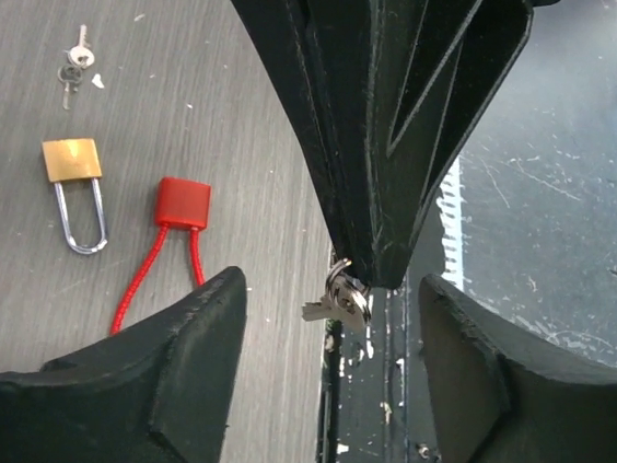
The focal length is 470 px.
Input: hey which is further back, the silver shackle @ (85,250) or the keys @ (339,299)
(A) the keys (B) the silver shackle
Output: B
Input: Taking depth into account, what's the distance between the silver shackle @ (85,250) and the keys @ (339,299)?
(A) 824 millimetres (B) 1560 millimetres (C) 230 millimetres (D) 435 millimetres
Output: C
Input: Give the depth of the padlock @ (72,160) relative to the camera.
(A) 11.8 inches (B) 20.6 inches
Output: A
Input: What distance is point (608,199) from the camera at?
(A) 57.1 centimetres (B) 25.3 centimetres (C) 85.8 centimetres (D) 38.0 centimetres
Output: A
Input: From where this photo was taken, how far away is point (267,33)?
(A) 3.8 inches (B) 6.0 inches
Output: A
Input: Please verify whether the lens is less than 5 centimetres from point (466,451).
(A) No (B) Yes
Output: A
